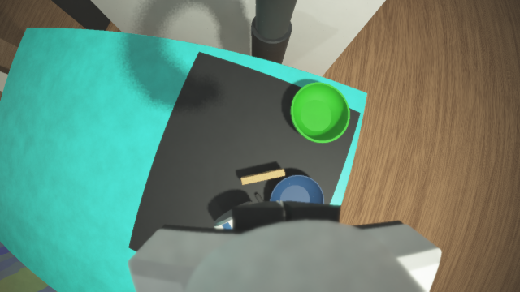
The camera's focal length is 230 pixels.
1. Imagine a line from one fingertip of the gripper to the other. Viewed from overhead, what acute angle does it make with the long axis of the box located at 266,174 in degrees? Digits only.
12
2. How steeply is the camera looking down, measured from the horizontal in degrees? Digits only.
86
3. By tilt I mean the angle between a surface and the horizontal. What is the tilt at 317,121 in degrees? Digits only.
0
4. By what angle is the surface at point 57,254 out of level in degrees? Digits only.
0
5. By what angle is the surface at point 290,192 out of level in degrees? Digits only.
0
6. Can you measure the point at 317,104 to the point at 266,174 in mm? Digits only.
180
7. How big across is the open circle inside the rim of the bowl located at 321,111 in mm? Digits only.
110
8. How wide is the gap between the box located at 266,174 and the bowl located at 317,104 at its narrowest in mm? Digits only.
70
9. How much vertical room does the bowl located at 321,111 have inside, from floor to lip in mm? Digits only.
38
